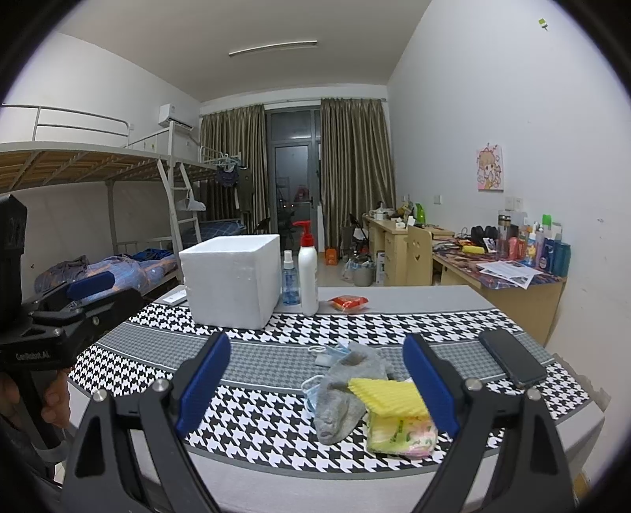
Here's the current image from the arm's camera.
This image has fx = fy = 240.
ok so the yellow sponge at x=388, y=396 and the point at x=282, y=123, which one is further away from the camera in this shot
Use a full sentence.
Of the pair the yellow sponge at x=388, y=396 and the point at x=282, y=123, the one farther out is the point at x=282, y=123.
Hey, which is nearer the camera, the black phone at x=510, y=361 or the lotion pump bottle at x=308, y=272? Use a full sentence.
Of the lotion pump bottle at x=308, y=272 and the black phone at x=510, y=361, the one nearer the lens is the black phone.
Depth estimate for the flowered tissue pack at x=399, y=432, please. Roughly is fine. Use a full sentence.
The flowered tissue pack at x=399, y=432 appears at a camera distance of 0.19 metres.
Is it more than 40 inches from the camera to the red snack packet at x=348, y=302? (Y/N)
N
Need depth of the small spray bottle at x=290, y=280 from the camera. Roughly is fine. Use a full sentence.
The distance between the lens and the small spray bottle at x=290, y=280 is 0.56 metres.
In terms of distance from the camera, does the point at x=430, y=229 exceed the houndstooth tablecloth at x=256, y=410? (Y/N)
Y
